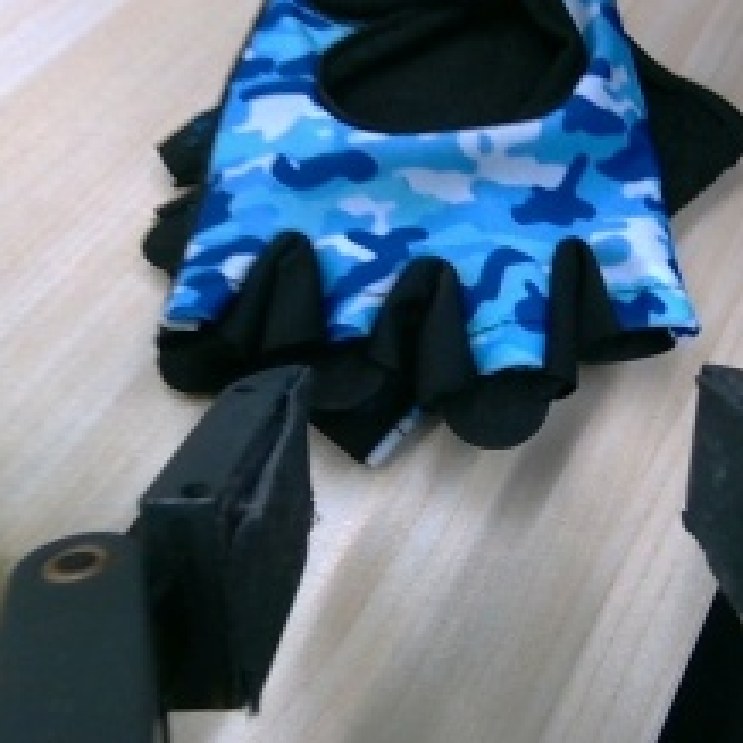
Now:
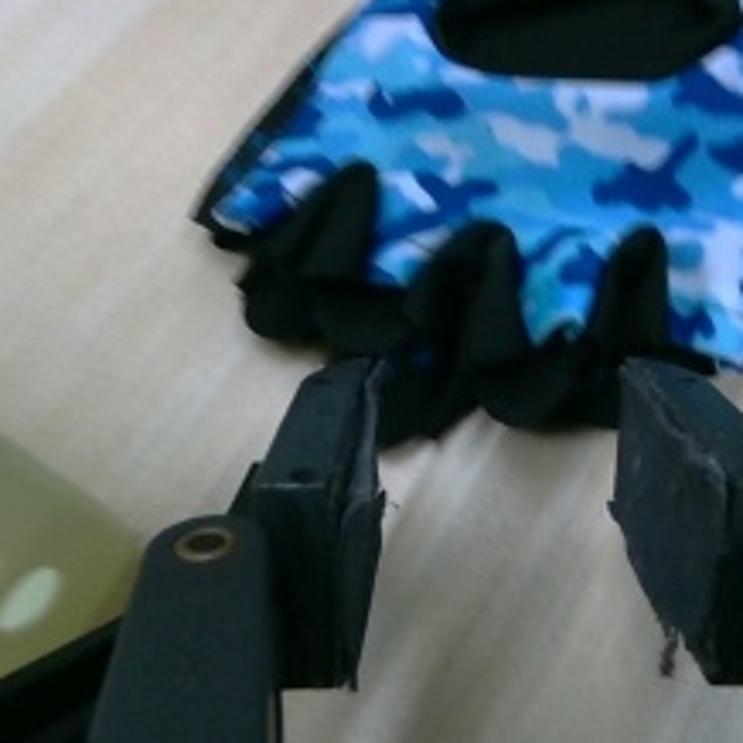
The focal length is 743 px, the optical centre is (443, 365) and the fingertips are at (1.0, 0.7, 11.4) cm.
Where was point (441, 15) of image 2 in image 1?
[325, 87]
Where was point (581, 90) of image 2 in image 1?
[481, 133]
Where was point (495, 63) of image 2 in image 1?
[396, 123]
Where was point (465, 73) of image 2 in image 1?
[371, 136]
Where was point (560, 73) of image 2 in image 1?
[460, 123]
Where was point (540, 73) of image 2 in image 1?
[443, 127]
